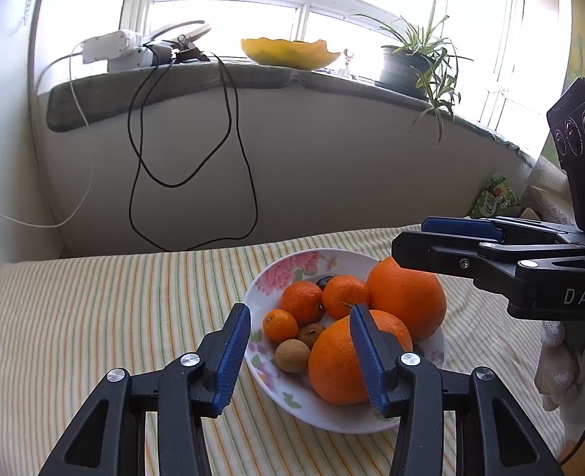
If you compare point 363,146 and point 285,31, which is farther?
point 285,31

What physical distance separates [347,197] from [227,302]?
400 millimetres

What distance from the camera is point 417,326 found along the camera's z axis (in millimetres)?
171

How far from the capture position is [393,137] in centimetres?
49.4

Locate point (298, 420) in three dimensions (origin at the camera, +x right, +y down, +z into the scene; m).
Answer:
(0.003, 0.132, 0.156)

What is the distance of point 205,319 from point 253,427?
0.334ft

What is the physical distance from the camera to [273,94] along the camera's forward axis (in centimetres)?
37.5

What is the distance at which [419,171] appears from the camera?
578 mm

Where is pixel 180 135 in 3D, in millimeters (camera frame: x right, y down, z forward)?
(-178, -161, 363)

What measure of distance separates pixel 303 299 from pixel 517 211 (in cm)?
91.9

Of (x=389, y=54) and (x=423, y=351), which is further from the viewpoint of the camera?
(x=389, y=54)

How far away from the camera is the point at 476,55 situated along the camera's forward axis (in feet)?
3.600

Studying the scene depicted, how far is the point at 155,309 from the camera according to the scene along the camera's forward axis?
20.8cm

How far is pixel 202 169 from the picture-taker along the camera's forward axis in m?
0.414

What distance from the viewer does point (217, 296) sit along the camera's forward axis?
23.5cm

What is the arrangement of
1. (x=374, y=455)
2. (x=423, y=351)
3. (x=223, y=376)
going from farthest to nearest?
(x=423, y=351), (x=374, y=455), (x=223, y=376)

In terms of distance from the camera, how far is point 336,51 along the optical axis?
15.09 inches

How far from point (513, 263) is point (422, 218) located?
2.251 ft

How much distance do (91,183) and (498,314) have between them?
0.657m

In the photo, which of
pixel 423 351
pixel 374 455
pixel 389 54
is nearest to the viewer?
pixel 374 455

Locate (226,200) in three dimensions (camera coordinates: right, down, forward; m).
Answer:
(-0.121, -0.070, 0.467)

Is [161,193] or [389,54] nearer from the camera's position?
[161,193]

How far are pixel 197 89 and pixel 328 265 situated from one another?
12.43 inches
